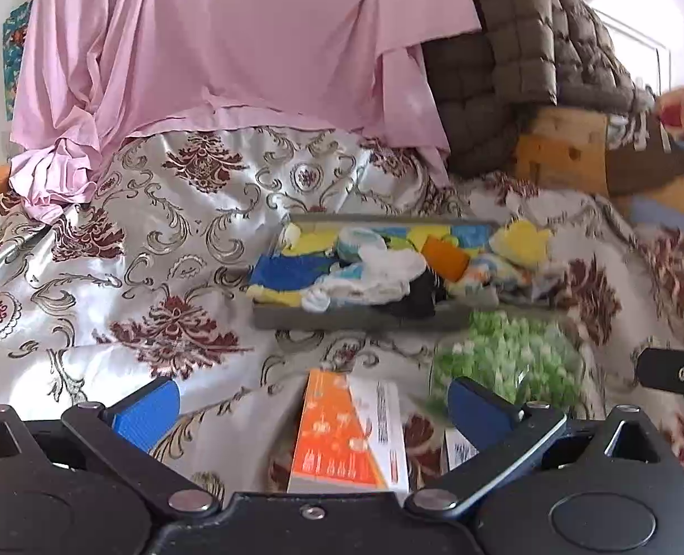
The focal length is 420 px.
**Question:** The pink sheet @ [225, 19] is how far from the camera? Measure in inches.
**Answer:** 36.6in

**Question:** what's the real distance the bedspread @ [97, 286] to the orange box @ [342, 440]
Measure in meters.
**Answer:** 0.360m

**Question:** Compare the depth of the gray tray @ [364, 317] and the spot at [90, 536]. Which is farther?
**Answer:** the gray tray @ [364, 317]

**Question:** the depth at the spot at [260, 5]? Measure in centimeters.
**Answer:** 94.9cm

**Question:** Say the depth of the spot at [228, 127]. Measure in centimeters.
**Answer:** 80.1cm

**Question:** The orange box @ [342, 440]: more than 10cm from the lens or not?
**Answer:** yep

